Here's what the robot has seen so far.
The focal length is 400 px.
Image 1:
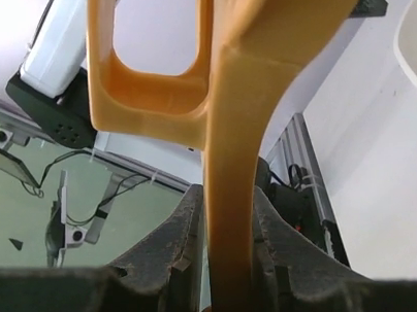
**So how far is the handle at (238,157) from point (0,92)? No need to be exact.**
Roughly 951 millimetres in a straight line.

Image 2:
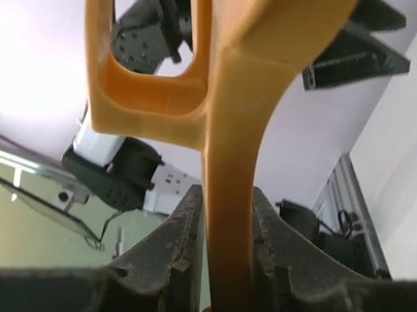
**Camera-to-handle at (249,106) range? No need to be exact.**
77 millimetres.

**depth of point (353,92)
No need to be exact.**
Close to 813 millimetres.

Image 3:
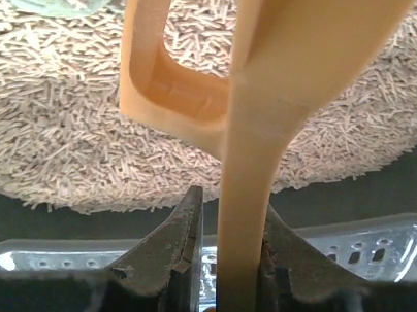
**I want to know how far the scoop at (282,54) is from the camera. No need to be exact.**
Roughly 67 millimetres from the viewpoint.

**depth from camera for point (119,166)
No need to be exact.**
Around 189 millimetres.

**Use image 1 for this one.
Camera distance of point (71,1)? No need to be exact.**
Maybe 416 millimetres.

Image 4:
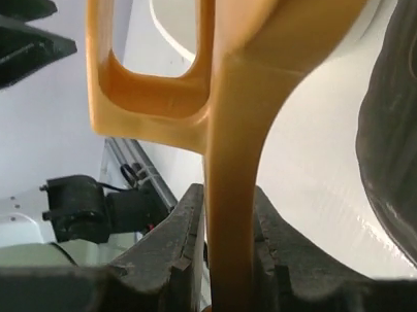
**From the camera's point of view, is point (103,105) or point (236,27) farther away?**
My answer is point (103,105).

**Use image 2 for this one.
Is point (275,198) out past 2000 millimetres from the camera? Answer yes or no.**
No

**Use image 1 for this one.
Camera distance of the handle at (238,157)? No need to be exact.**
Depth: 83 millimetres.

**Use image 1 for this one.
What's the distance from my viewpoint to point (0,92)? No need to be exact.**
Its depth is about 902 millimetres.

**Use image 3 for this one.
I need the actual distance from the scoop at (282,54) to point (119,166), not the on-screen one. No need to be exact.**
They're about 135 millimetres apart.

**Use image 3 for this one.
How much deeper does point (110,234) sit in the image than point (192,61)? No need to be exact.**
Looks like 64 millimetres.

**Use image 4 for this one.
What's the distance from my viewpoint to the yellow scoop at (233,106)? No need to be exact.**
The yellow scoop at (233,106) sits about 76 millimetres away.

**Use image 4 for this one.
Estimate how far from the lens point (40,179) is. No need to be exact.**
It's about 881 millimetres away.

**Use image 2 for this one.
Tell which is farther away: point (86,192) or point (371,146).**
Point (86,192) lies farther out.

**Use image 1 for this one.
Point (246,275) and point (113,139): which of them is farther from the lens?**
The farther one is point (113,139).

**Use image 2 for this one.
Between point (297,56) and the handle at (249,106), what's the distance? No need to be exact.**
It comes to 14 millimetres.

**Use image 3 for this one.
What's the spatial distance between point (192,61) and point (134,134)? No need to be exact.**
~47 millimetres

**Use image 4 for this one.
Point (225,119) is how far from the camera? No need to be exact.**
The depth is 78 millimetres.

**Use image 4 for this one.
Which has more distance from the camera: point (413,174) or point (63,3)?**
Probably point (63,3).

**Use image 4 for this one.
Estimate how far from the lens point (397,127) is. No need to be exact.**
I'd estimate 162 millimetres.

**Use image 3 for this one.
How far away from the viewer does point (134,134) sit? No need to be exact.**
It's about 182 millimetres away.

